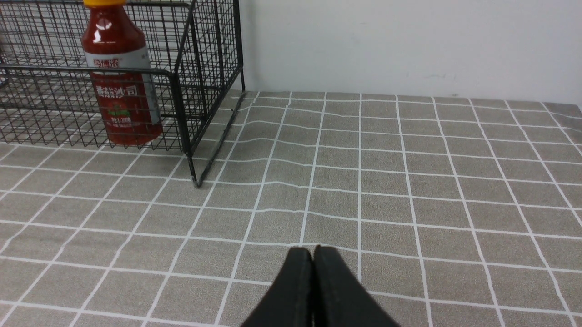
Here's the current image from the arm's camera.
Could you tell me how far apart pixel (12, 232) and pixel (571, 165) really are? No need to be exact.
Best guess: 54 cm.
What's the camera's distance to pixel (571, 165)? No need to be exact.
Depth: 44 cm.
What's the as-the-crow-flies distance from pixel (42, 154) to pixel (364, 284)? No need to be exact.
Approximately 36 cm.
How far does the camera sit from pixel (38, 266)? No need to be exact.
Roughly 32 cm.
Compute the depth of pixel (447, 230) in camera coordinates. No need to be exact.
Depth: 36 cm.
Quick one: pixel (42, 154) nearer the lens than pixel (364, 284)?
no
